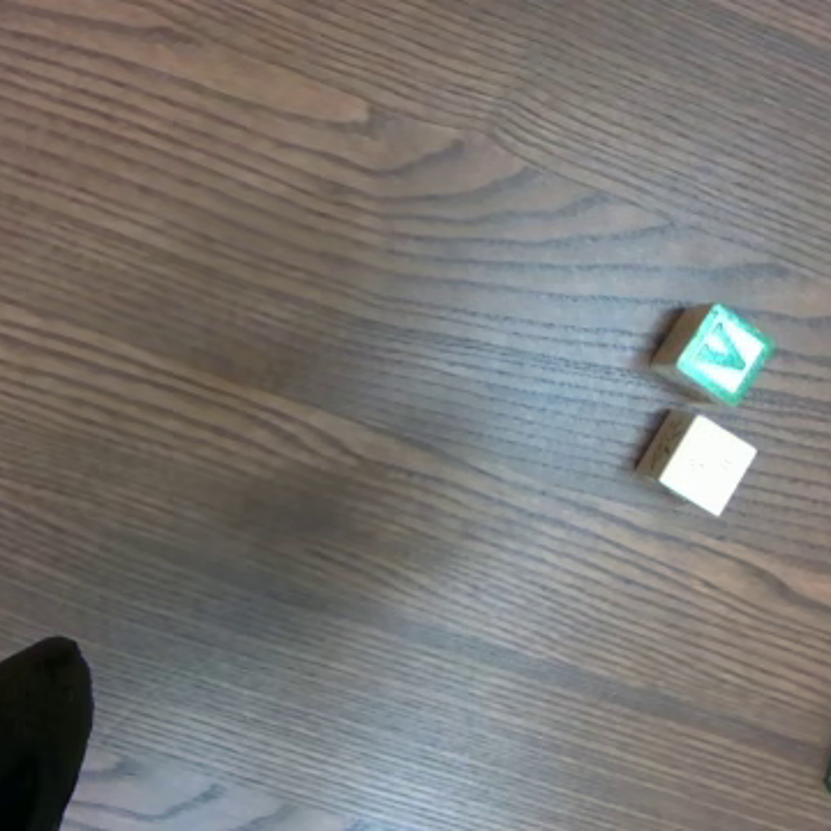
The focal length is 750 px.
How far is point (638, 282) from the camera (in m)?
0.31
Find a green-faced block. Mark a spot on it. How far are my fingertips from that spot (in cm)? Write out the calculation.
Where the fingertips would meet: pixel (463, 682), depth ≈ 9.5 cm
Green-faced block: pixel (712, 356), depth ≈ 28.6 cm
Ahead = object depth − fingertip depth = 28.6 − 9.5 = 19.1 cm
Right of the fingertips ≈ 9.3 cm
Down from the fingertips ≈ -5.7 cm
Distance = √(ahead² + right² + down²) = √(19.1² + 9.3² + (-5.7)²) = 22.0 cm
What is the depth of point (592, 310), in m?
0.31
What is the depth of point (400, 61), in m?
0.30
